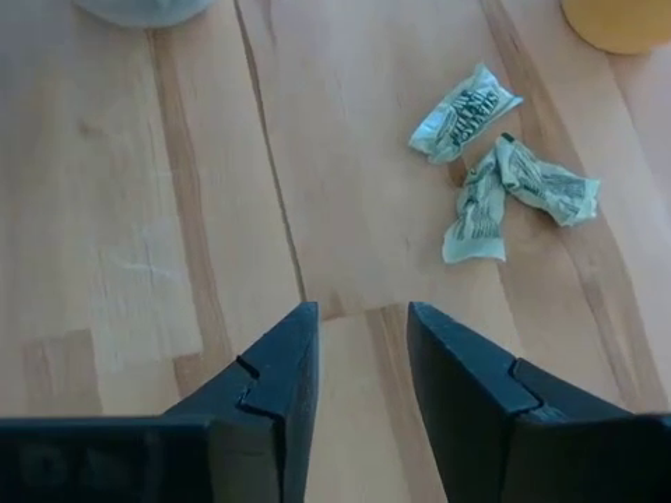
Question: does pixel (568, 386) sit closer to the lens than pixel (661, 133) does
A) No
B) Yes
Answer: B)

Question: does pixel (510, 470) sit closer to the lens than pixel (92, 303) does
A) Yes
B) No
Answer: A)

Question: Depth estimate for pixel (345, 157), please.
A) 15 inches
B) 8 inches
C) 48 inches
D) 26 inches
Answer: B)

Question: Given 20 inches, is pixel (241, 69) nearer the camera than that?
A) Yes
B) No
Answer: A)

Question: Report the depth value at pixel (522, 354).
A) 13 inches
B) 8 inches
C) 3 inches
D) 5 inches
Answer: B)

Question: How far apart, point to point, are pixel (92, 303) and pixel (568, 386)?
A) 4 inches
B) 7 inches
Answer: B)

